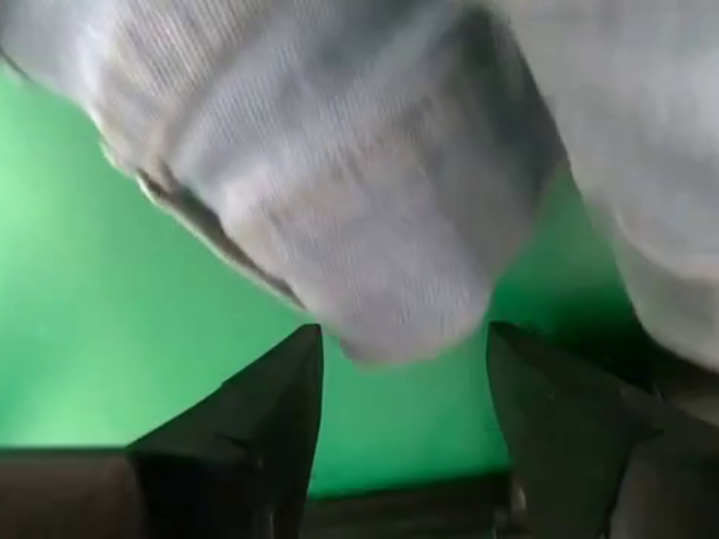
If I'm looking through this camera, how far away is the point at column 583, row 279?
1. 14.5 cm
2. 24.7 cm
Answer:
1.
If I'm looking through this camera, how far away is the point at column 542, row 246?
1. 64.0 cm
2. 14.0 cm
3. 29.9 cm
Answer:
2.
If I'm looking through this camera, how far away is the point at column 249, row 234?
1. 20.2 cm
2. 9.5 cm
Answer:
2.
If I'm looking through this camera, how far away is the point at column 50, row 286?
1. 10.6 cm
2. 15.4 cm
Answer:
2.
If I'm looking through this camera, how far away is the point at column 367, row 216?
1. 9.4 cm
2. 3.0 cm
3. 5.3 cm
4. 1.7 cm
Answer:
1.
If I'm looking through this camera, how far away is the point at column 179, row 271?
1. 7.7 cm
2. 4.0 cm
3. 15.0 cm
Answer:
3.
